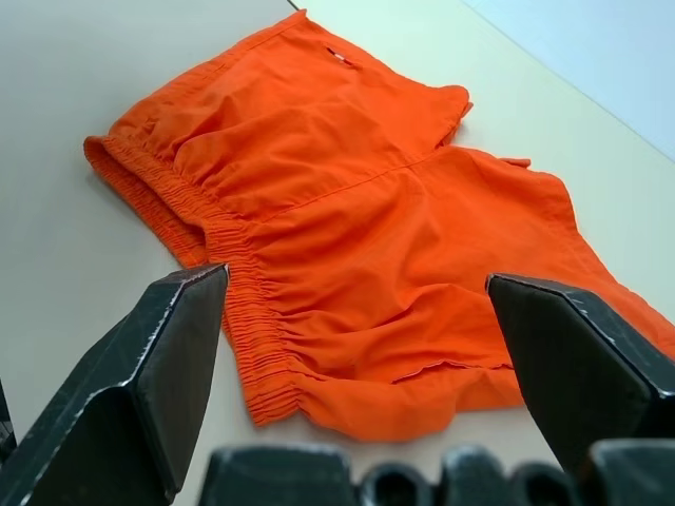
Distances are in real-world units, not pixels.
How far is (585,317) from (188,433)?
0.07 metres

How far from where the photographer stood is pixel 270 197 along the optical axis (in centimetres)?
28.1

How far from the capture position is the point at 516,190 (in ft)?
1.23

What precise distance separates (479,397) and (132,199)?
24.9cm

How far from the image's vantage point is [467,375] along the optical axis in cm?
24.2

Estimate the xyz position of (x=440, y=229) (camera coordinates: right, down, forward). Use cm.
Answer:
(8.4, -1.8, 32.2)

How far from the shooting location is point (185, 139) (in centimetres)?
29.2

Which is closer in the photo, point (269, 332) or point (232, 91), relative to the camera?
point (269, 332)

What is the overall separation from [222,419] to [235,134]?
191mm

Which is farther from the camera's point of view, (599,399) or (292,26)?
(292,26)

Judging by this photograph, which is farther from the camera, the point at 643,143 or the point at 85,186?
the point at 643,143

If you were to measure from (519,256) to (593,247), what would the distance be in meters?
0.12

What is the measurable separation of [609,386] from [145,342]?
0.07 metres

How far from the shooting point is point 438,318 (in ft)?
0.87

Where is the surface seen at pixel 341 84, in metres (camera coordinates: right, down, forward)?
(0.008, -0.159, 0.394)

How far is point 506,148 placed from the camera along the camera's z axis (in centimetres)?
45.7

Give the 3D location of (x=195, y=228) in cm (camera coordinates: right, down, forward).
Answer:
(-8.8, -1.6, 26.8)

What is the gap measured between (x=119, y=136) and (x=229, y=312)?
0.15m

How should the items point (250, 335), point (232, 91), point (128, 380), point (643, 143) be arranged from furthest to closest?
point (643, 143) → point (232, 91) → point (250, 335) → point (128, 380)

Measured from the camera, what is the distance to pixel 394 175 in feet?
1.10

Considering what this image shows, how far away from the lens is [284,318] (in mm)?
243

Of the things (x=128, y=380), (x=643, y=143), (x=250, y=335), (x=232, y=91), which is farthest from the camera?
(x=643, y=143)

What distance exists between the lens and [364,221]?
292 millimetres
